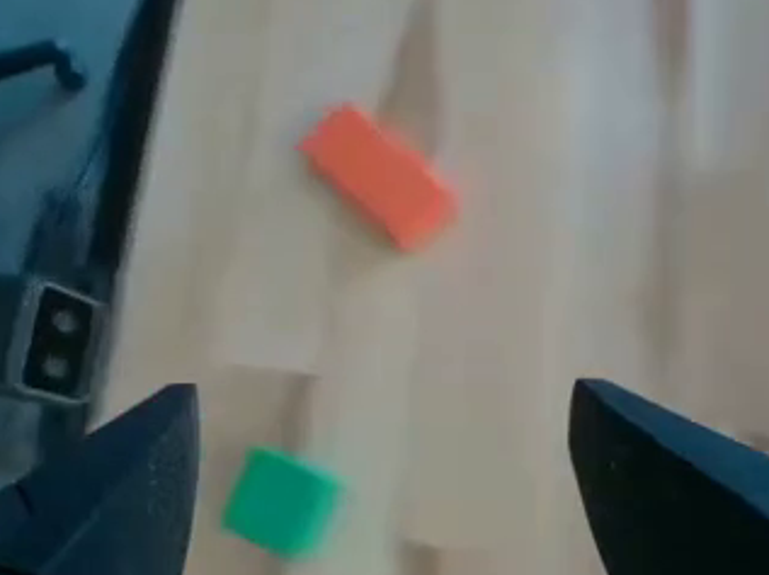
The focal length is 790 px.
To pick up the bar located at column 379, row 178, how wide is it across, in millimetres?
35 millimetres.
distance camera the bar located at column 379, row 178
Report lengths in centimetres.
31.1 centimetres.
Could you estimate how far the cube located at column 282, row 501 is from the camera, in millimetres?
271 millimetres.
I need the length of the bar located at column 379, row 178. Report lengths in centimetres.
6.7 centimetres.
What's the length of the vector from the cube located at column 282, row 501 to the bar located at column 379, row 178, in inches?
5.0 inches.
